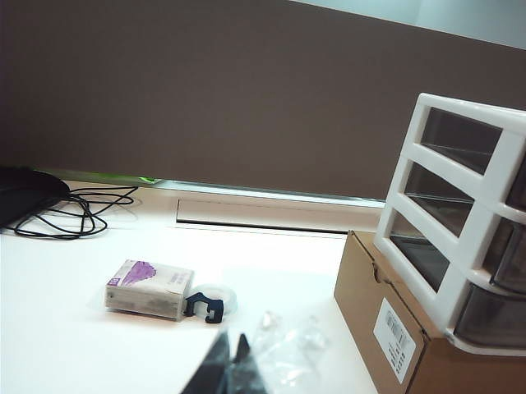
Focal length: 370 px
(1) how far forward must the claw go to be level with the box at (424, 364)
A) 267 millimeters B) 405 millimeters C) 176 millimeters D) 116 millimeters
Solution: D)
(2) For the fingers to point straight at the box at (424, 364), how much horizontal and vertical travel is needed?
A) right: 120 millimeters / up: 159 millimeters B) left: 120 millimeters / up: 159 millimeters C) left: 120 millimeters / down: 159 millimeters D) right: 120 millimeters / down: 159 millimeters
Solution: D)
